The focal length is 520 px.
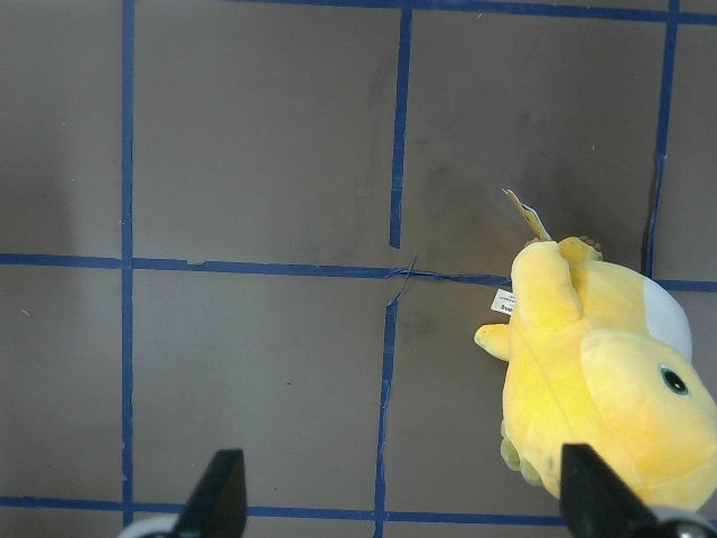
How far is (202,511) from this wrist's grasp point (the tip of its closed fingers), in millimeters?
67

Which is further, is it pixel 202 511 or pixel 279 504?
pixel 279 504

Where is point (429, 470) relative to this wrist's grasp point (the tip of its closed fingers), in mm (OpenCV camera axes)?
(54, 131, 333)

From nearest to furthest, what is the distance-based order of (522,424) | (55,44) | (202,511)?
(202,511) < (522,424) < (55,44)

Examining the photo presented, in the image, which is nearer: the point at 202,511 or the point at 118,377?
the point at 202,511

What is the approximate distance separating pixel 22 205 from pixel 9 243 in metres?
0.037

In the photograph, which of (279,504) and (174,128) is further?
(279,504)

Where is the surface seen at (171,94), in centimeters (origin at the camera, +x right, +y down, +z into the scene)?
(-16.5, -15.5, 45.7)

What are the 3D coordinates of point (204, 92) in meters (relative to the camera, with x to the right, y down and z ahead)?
(-0.137, -0.157, 0.457)

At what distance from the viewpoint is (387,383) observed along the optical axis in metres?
0.484

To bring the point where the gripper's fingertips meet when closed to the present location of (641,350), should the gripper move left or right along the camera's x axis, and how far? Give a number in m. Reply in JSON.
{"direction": "right", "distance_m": 0.148}

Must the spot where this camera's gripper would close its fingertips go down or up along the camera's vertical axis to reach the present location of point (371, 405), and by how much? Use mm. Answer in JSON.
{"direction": "down", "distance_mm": 68}

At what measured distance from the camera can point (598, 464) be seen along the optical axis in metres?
0.130

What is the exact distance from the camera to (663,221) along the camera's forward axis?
0.469 m

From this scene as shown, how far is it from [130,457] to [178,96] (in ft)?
1.105

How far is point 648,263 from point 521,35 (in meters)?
0.234

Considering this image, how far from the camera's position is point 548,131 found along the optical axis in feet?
1.513

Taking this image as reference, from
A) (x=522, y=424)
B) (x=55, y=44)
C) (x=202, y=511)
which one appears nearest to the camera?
(x=202, y=511)

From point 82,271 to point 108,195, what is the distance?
0.242ft

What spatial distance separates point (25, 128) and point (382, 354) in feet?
1.241

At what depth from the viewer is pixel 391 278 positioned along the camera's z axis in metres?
0.474

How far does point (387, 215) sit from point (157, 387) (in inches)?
10.46

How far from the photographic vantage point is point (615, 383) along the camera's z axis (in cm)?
28.8

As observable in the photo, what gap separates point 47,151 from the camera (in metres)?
0.461

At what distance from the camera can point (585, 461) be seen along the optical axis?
0.436 feet

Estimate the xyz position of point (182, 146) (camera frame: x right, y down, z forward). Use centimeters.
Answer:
(-15.8, -11.1, 46.2)

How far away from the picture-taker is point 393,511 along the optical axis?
1.632ft
